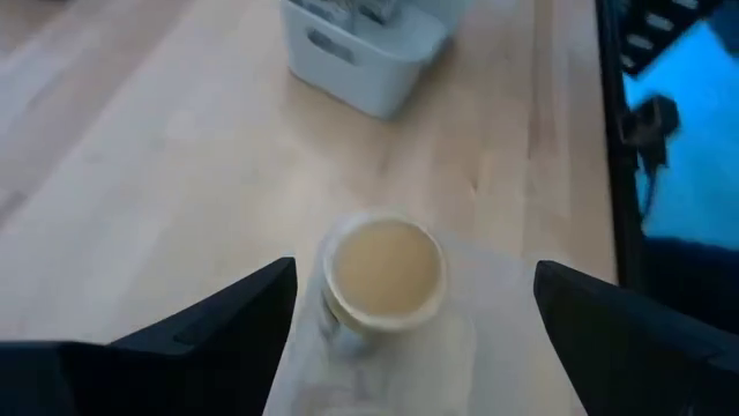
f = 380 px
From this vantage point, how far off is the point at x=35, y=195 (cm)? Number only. 27.2
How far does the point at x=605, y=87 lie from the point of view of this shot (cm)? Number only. 45.8
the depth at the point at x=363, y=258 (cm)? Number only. 17.6
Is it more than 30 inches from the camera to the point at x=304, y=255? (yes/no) no
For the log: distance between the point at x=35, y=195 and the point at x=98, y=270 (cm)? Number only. 7.8
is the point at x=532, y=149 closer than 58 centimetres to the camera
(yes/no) yes
